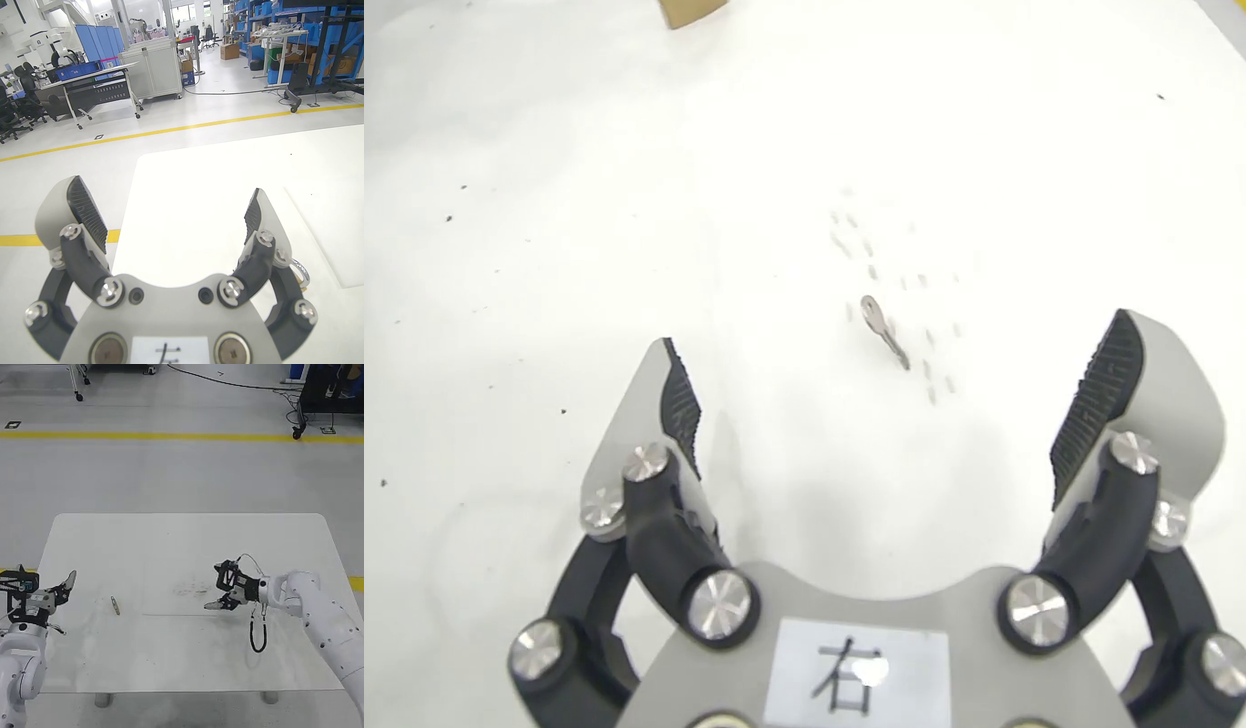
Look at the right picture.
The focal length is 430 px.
> How far is the surface at (x=1009, y=331) from where the picture was taken?
Close to 0.192 meters.
> Which is further off, the small flat silvery key at (x=881, y=329) or the scuffed white bench at (x=505, y=221)?
The scuffed white bench is further.
> Let me know the depth of the surface at (x=684, y=354).
It's about 0.207 meters away.
